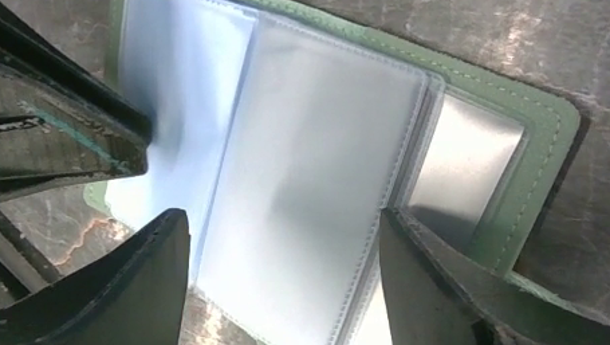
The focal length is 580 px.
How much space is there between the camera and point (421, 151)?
152 millimetres

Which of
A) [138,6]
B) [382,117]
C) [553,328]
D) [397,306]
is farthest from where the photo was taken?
[138,6]

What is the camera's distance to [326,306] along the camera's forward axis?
17.2cm

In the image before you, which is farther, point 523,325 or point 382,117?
point 382,117

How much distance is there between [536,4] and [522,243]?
0.056 metres

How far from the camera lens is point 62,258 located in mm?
262

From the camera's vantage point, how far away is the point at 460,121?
0.476ft

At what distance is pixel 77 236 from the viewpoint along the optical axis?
0.830 feet

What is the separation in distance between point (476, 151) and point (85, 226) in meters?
0.175

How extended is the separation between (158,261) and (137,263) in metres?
0.011

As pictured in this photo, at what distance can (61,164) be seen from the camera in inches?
7.13

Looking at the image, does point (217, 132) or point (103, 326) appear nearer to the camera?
point (103, 326)

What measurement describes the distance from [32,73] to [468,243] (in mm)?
131

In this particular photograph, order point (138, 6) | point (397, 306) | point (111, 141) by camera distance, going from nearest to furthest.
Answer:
point (397, 306) → point (111, 141) → point (138, 6)

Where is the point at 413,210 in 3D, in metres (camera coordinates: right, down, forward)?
(0.029, 0.010, 0.155)

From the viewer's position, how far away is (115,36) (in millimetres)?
219

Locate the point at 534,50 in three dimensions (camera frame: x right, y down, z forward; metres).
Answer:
(0.052, -0.028, 0.133)

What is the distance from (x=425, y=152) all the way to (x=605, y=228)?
0.045 m

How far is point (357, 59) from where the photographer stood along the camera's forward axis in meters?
0.159

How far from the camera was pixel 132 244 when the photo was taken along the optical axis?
0.113 metres

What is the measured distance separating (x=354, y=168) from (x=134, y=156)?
0.073 m

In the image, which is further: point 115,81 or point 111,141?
point 115,81

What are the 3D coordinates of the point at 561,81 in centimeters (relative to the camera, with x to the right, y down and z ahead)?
(5.7, -2.1, 13.1)
